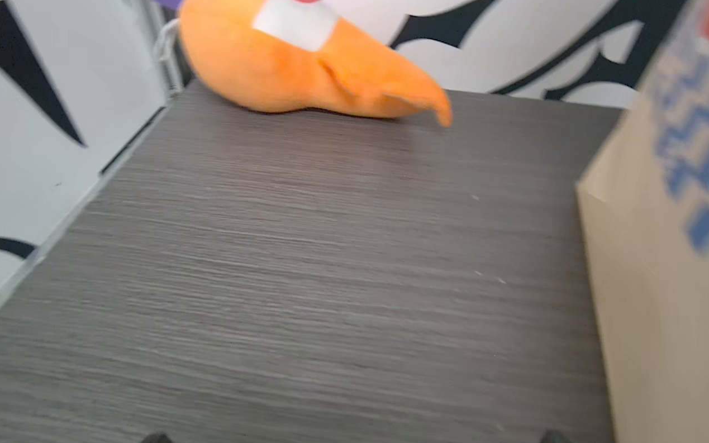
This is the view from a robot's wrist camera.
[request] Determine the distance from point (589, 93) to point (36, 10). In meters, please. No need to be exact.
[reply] 0.51 m
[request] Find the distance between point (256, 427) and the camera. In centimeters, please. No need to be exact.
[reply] 17 cm
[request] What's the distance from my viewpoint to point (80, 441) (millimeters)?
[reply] 159 mm
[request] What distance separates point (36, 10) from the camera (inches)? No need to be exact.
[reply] 11 in
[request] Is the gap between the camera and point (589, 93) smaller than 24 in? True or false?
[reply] true
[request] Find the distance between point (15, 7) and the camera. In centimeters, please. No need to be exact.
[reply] 28 cm
